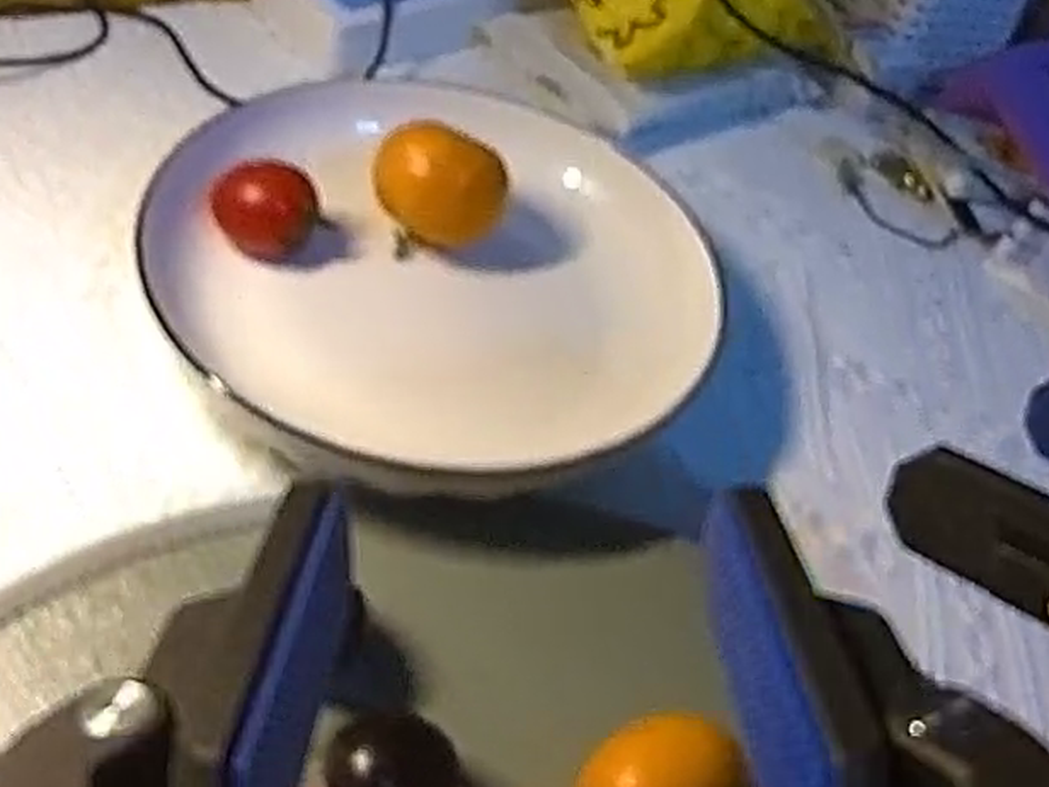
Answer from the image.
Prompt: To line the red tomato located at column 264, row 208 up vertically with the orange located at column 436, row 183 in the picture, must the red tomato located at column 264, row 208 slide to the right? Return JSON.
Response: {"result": "yes"}

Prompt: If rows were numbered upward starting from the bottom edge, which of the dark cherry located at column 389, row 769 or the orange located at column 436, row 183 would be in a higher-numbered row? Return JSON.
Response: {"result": "the orange"}

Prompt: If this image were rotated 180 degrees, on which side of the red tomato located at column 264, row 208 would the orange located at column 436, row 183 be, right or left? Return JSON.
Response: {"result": "left"}

